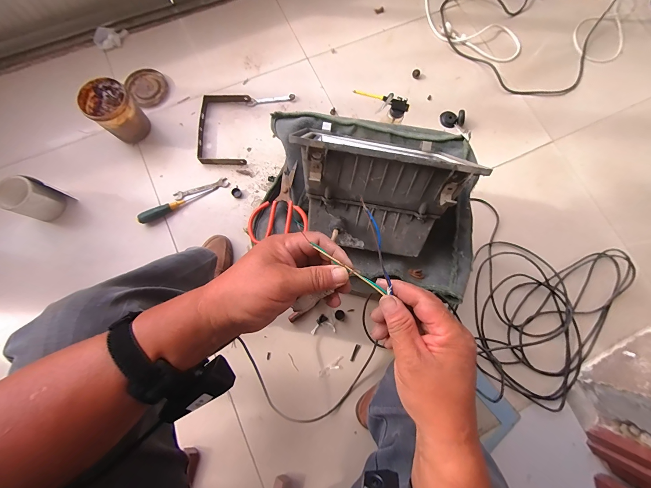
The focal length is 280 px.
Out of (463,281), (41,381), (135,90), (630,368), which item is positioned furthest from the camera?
(135,90)

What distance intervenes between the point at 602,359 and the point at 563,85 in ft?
2.801

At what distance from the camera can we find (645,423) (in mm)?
613

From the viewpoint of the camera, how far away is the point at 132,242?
77.7cm

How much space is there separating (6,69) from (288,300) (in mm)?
1359

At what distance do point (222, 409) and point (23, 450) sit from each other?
0.580m

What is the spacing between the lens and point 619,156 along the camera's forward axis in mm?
891

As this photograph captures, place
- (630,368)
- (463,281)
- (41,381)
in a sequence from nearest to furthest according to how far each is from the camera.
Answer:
(41,381) → (463,281) → (630,368)

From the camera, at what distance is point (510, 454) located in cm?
73.6

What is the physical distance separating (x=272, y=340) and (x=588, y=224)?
38.48 inches

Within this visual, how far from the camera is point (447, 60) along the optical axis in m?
0.924

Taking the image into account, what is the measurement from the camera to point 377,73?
916 mm

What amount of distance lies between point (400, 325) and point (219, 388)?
0.621ft

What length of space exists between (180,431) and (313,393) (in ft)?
1.095

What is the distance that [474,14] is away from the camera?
0.954 m

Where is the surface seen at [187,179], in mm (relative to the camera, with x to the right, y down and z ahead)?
(-401, -189, 821)

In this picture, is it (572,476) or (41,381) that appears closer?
(41,381)

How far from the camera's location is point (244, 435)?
0.697 metres

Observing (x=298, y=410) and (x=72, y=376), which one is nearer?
(x=72, y=376)

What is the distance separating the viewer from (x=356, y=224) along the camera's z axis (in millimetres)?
439

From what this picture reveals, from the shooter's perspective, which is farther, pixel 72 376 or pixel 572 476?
pixel 572 476

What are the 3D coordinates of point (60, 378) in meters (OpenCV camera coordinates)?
(-0.207, 0.105, 0.220)

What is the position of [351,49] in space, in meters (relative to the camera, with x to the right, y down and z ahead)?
(0.083, -0.637, 0.919)
